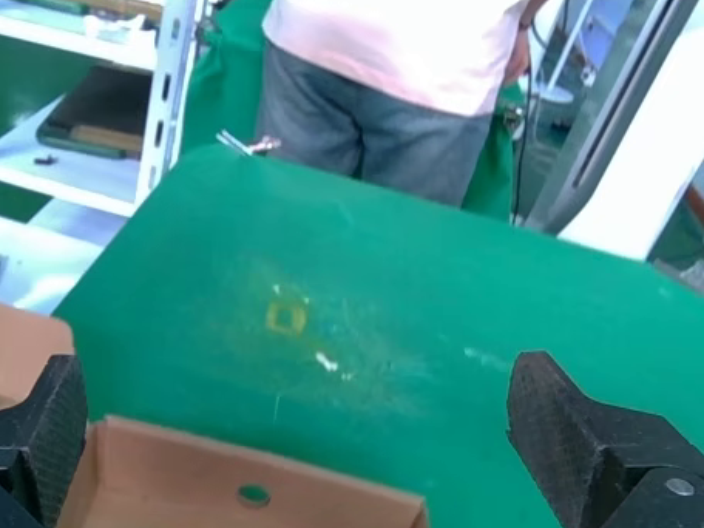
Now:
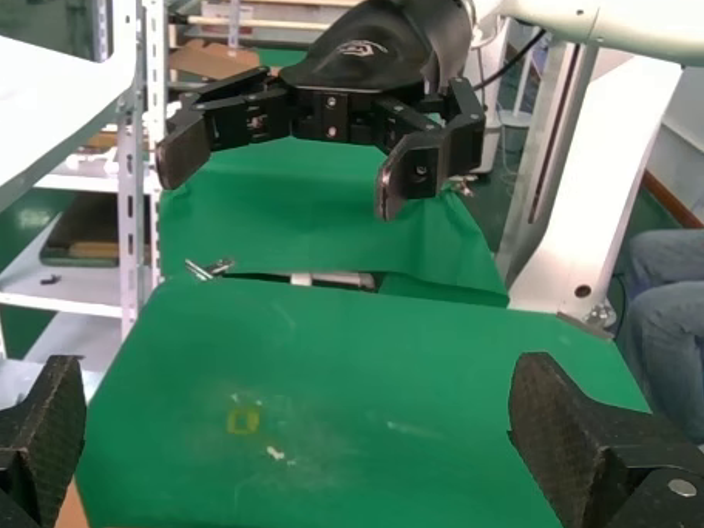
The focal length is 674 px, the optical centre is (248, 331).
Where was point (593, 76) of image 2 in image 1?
[684, 30]
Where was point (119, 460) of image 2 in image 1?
[125, 338]
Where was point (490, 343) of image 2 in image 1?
[578, 280]
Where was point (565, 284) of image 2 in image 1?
hidden
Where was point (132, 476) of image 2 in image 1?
[140, 360]
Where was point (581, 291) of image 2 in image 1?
hidden
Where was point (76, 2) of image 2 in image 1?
out of view
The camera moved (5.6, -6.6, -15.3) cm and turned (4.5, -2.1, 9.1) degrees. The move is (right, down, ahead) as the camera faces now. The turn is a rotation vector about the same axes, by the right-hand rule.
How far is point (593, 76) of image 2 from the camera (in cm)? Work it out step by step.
Match in image 1: (684, 30)
Lens distortion: small
Without the rotation = (684, 30) rotated by (-4.5, 2.1, -9.1) degrees = (655, 20)
Disparity in x = 655 - 593 = 62 px
Pixels from centre = 655 - 248 = 407 px
Depth = (focal length × move right - pixels from centre × move ahead) / disparity = (674 × 5.6 - 407 × (-15.3)) / 62 = (3774.4 - (-6227.1)) / 62 = 10001.5 / 62 = 161.3 cm
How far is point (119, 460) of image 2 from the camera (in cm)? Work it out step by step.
Match in image 1: (125, 338)
Lens distortion: small
Without the rotation = (125, 338) rotated by (-4.5, 2.1, -9.1) degrees = (157, 408)
Disparity in y = 408 - 460 = -52 px
Pixels from centre = 408 - 331 = 77 px
Depth = (focal length × move down - pixels from centre × move ahead) / disparity = (674 × (-6.6) - 77 × (-15.3)) / (-52) = (-4448.4 - (-1178.1)) / (-52) = -3270.3 / (-52) = 62.9 cm
